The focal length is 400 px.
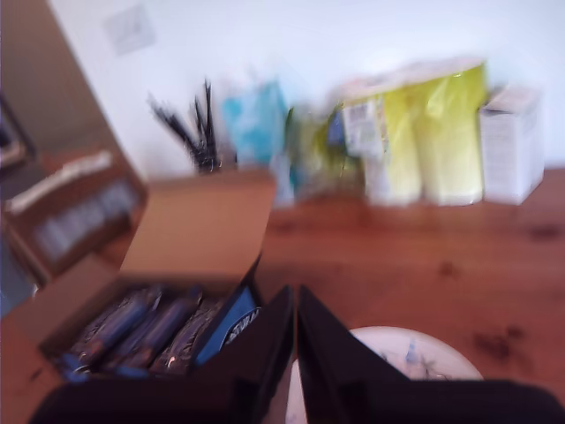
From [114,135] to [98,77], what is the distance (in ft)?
0.487

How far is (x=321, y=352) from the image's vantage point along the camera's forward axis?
0.088 m

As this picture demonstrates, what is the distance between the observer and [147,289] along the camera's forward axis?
55.9 centimetres

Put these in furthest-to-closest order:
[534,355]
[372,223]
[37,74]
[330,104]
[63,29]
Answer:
[37,74] → [63,29] → [330,104] → [372,223] → [534,355]

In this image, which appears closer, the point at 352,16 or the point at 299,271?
the point at 299,271

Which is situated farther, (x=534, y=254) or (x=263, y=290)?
(x=263, y=290)

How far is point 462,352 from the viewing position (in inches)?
15.86

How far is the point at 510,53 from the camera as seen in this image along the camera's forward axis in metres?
0.624

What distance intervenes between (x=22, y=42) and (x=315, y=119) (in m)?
0.821

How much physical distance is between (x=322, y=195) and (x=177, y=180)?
0.343 metres

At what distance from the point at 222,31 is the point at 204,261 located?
1.663 ft

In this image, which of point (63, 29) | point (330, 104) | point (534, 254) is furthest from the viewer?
point (63, 29)

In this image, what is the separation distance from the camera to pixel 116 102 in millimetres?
1000

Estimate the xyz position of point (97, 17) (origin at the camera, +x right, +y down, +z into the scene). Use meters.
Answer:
(-0.426, -0.439, 0.895)

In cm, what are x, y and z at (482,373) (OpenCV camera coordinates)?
(18.2, 14.9, 37.6)

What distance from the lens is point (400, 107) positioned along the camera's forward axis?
63.6 centimetres

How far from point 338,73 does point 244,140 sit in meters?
0.223

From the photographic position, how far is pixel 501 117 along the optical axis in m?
0.574

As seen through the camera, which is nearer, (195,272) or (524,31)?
(195,272)

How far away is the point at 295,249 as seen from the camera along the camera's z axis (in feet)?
2.221

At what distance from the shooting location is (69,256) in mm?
911

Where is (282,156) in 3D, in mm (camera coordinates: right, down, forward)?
(-13, -117, 816)

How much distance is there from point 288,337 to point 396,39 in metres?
0.685
